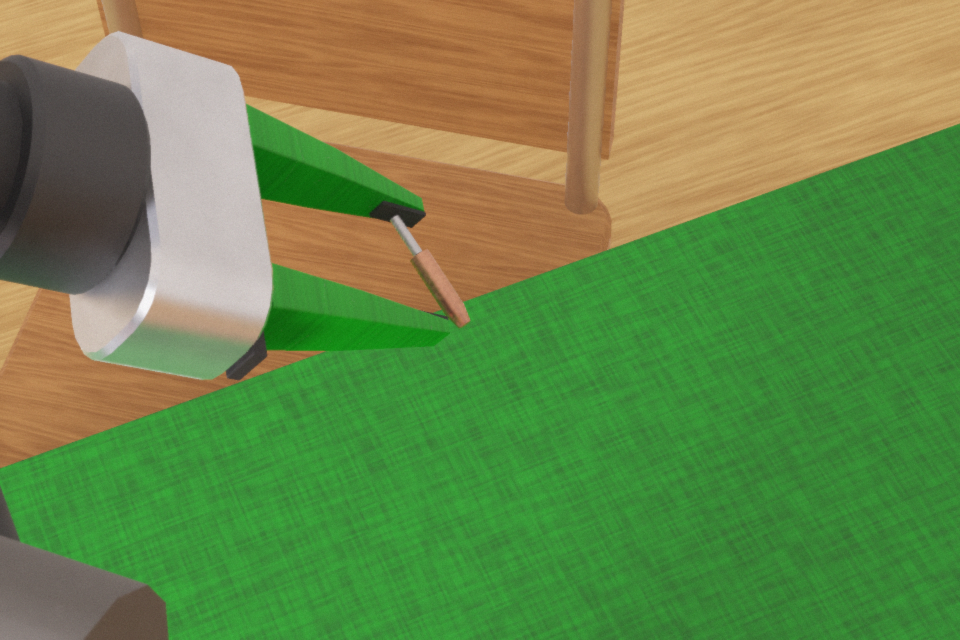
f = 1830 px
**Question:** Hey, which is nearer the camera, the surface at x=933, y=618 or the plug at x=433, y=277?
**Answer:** The plug at x=433, y=277, it seems.

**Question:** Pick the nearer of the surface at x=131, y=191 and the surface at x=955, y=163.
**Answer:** The nearer one is the surface at x=131, y=191.

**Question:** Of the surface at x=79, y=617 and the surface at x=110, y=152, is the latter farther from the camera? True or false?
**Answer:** true

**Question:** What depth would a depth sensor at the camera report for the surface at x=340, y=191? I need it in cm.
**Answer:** It's 68.8cm away.

